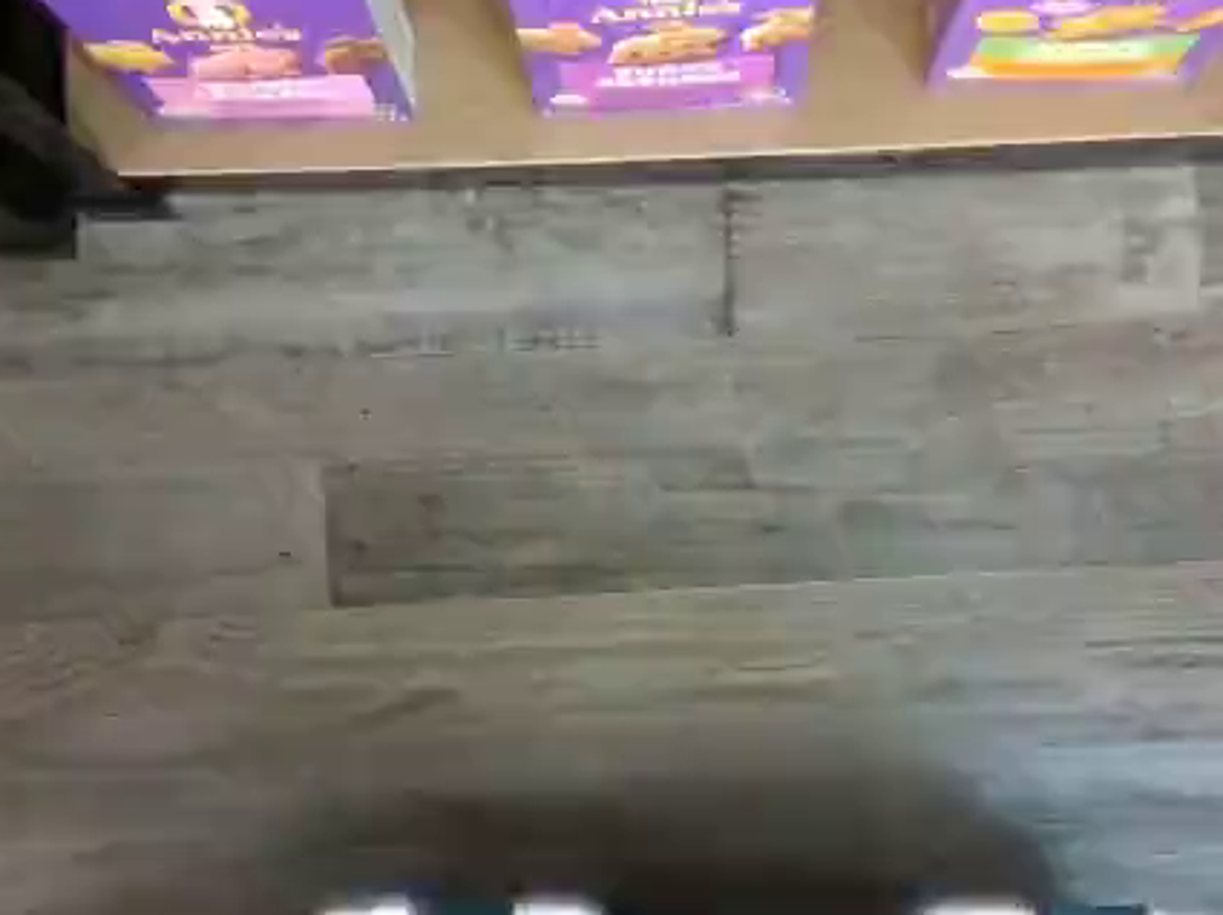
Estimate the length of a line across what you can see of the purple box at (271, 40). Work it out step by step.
True span ≈ 17.0 cm
Endpoints: (79, 40), (412, 40)
Span in the image = 412 - 79 = 333 px
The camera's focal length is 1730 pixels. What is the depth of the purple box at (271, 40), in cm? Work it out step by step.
Distance from the camera = focal length × true span / span in the image = 1730 × 17.0 / 333 = 88.3 cm
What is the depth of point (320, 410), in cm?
99.0
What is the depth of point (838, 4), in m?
0.971
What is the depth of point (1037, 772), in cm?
98.1
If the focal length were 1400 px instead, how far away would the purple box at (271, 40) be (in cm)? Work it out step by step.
Distance from the camera = focal length × true span / span in the image = 1400 × 17.0 / 333 = 71.5 cm
